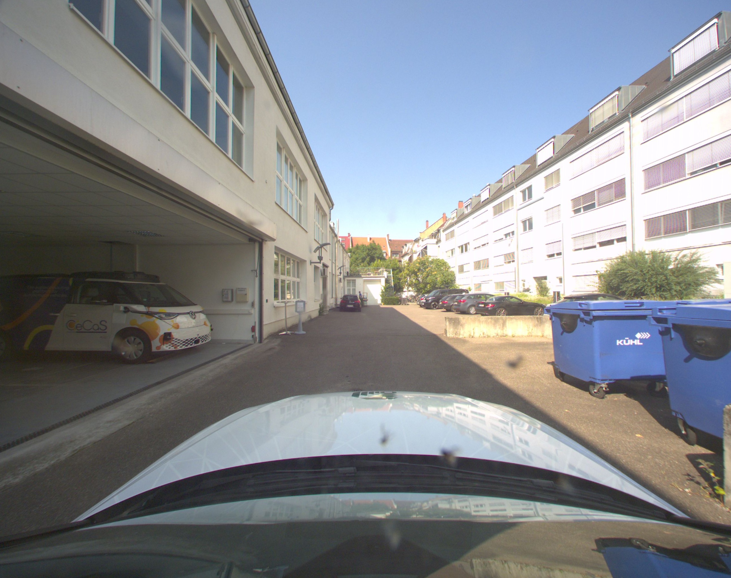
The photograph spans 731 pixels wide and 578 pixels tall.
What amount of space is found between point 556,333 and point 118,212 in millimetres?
8283

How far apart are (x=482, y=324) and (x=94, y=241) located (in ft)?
40.2

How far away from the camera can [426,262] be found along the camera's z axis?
4452 centimetres

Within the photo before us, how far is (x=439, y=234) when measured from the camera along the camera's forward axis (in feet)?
171

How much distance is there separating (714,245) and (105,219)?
2427 cm

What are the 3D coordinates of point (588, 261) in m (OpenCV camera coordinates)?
(16.57, -1.98, 20.82)

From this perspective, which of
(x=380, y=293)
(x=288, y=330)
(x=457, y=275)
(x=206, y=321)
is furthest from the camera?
(x=457, y=275)

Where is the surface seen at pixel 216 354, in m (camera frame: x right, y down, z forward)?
(-4.69, 2.02, 8.30)

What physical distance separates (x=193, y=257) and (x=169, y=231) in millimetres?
1626

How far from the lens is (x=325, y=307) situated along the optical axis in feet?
69.1

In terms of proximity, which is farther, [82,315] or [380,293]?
[380,293]

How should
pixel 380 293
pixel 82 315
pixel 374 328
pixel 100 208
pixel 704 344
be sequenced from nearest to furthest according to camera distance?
1. pixel 704 344
2. pixel 100 208
3. pixel 82 315
4. pixel 374 328
5. pixel 380 293

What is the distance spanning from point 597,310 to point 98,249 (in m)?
12.7

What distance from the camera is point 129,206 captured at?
5.06 meters

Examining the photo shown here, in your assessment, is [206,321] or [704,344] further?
[206,321]

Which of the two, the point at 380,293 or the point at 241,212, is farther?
the point at 380,293

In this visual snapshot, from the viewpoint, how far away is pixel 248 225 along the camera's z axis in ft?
22.8

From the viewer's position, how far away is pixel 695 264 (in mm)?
11838

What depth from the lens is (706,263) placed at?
13.9 meters

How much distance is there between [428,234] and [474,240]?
25.9 m

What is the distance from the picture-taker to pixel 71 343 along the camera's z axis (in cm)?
589

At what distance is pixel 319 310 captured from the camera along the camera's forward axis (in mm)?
17841

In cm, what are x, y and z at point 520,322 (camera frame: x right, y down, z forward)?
(490, 114, 893)
